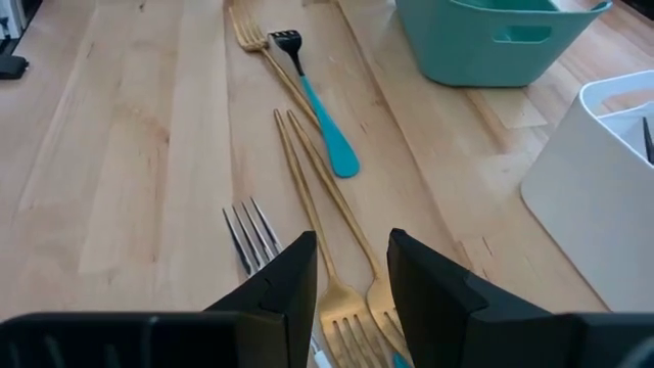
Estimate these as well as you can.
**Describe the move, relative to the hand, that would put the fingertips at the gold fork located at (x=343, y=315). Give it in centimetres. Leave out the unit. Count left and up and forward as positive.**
(+0.0, -7.5, +5.0)

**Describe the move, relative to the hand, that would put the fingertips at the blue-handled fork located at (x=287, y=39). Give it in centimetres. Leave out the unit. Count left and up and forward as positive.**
(+4.7, +7.6, +24.6)

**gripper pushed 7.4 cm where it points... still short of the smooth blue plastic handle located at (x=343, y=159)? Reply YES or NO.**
YES

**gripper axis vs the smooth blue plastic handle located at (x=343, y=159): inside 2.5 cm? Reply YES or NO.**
YES

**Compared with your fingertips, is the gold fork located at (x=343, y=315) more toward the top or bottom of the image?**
bottom

